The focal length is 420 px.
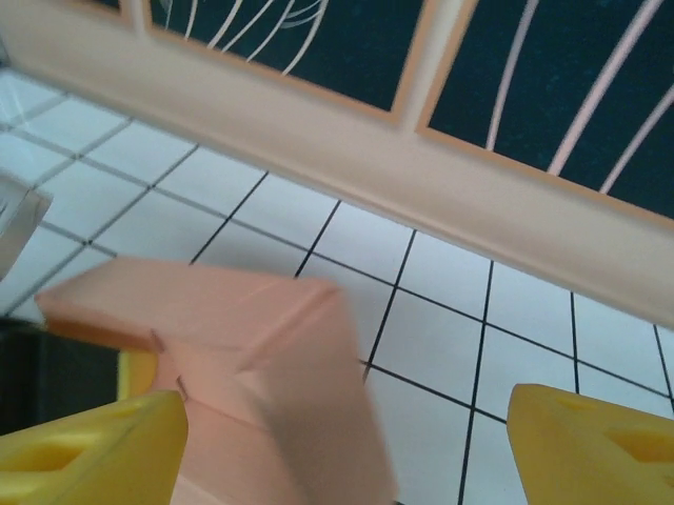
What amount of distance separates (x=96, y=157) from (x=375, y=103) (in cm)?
33.4

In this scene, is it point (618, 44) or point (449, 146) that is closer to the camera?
point (618, 44)

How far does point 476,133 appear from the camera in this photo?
17.44 inches

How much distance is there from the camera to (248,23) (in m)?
0.453

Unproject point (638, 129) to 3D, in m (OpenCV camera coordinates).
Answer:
(0.284, -0.120, 0.387)

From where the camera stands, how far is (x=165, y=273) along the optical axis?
0.177 metres

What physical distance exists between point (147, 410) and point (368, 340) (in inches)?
12.89

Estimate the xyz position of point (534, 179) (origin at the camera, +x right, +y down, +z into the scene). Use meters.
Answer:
(0.217, -0.085, 0.453)

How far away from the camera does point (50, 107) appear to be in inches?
21.01

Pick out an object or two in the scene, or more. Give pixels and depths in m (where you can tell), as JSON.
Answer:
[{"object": "pale rail", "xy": [421, 179], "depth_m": 0.502}, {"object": "paper box", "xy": [242, 347]}, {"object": "dark patterned wall", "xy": [548, 95], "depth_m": 0.395}]

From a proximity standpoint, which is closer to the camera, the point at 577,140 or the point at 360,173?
the point at 577,140

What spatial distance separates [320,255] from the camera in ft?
1.495

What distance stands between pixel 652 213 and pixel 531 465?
463mm

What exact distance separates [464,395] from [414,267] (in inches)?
5.89

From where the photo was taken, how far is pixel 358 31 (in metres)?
0.417

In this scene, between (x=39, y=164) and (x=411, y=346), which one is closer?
(x=411, y=346)

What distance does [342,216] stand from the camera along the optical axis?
0.504 meters

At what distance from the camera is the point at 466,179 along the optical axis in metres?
0.482
